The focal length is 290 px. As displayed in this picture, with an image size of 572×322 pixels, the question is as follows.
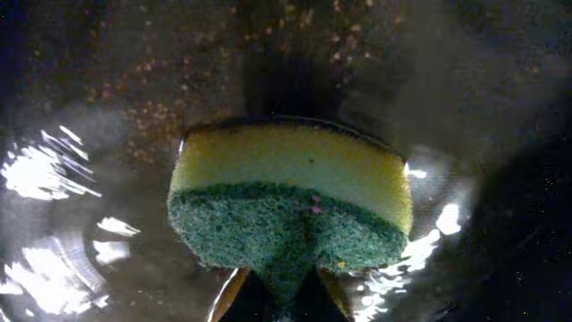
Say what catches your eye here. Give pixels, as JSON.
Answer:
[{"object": "yellow-green sponge", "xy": [290, 201]}, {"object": "smaller black tray", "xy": [89, 134]}]

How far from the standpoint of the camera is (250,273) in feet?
0.248

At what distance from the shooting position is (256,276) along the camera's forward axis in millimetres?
71
